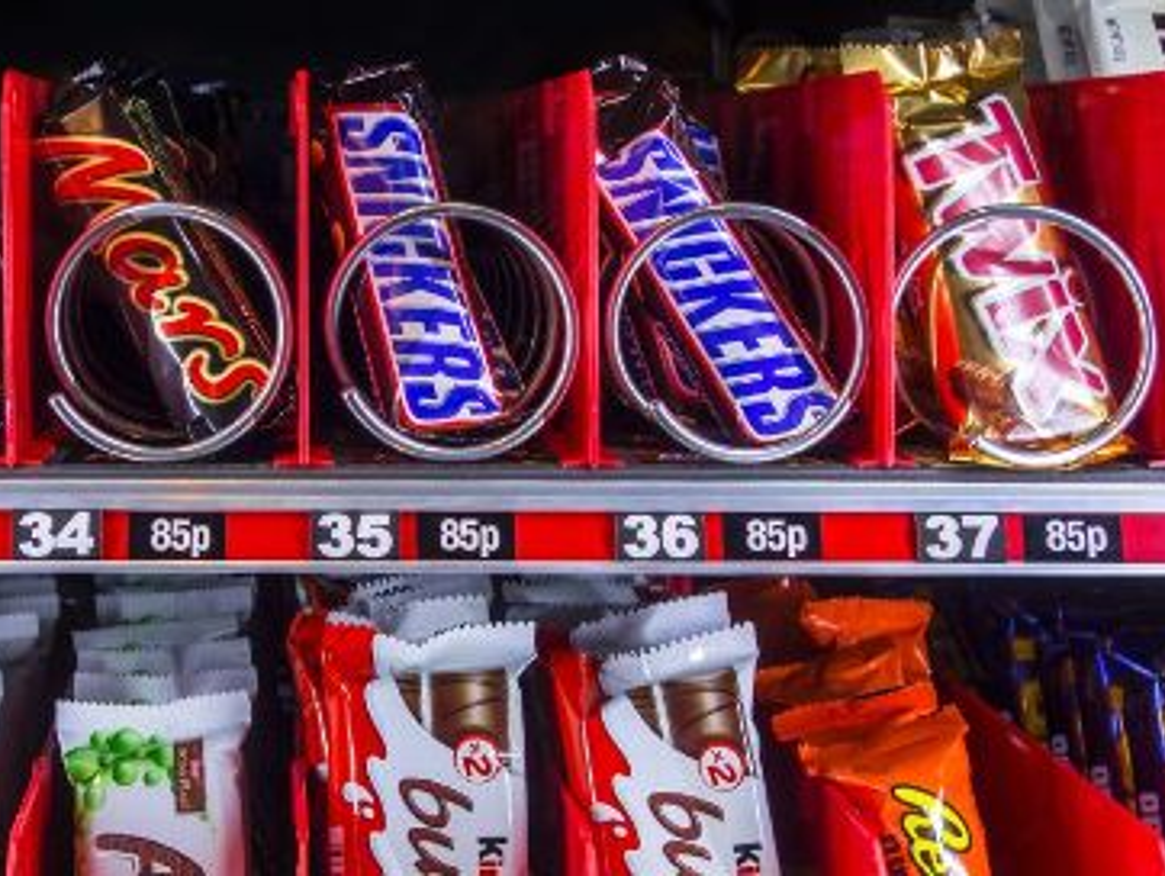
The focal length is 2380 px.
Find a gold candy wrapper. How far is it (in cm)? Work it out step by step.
Location: (992, 272)
Opposite edges: (902, 43), (1050, 449)
Size in the image = sqrt((1050 - 902)**2 + (449 - 43)**2) = 432 px
Real size ~ 12.5 cm
Depth = focal length * real size / size in the image = 2380 * 12.5 / 432 = 68.9 cm
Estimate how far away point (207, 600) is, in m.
0.859
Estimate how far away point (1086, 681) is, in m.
0.817
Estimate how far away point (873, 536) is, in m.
0.646
